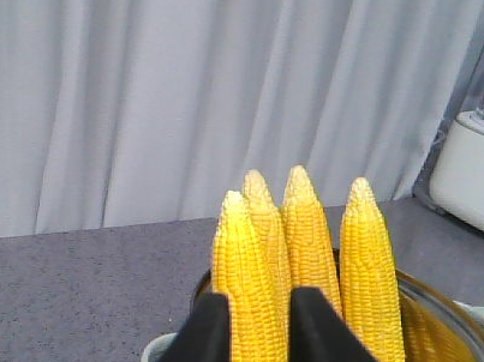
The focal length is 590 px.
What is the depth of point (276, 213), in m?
0.479
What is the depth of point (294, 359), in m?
0.107
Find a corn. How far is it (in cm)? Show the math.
Position in the image: (308, 235)
Endpoints: (287, 245), (329, 238)
Size in the image = √((329 - 287)² + (245 - 238)²) = 43 px
Actual size ≈ 3.8 cm
Depth = focal length × actual size / size in the image = 590 × 3.8 / 43 = 52.1 cm
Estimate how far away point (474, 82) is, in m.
1.009
